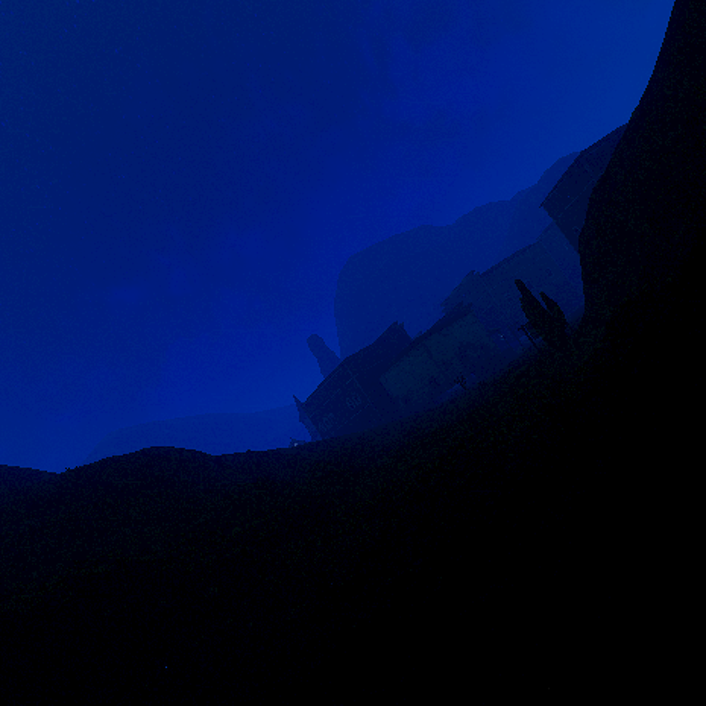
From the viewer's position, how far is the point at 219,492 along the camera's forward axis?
23.5 meters

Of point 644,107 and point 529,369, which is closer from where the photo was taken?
point 644,107

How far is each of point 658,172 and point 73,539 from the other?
26.4 metres

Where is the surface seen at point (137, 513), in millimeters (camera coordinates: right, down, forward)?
(-10131, 7602, 22344)

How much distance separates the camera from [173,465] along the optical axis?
3065cm

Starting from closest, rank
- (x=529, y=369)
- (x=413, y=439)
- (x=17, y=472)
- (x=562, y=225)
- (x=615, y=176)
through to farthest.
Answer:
(x=615, y=176), (x=529, y=369), (x=413, y=439), (x=17, y=472), (x=562, y=225)

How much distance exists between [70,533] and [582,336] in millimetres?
23514

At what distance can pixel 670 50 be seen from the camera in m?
18.1

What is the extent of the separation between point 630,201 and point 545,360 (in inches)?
325

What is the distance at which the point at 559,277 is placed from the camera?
239 feet

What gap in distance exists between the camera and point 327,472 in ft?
78.8

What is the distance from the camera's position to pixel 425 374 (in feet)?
182

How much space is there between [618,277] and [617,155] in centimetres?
615

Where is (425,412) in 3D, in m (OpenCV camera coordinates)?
(6.78, 5.57, 44.59)

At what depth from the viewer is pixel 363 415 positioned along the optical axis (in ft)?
209

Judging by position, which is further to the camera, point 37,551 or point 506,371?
point 506,371

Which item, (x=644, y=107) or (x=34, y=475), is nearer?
(x=644, y=107)

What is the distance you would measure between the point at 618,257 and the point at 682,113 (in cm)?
523

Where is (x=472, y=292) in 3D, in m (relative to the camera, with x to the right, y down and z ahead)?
(18.05, -8.89, 73.89)

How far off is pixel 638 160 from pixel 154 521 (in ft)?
82.1

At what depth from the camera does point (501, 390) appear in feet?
83.3

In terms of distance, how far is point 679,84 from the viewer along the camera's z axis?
1706 centimetres

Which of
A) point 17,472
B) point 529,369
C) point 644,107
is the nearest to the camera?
point 644,107
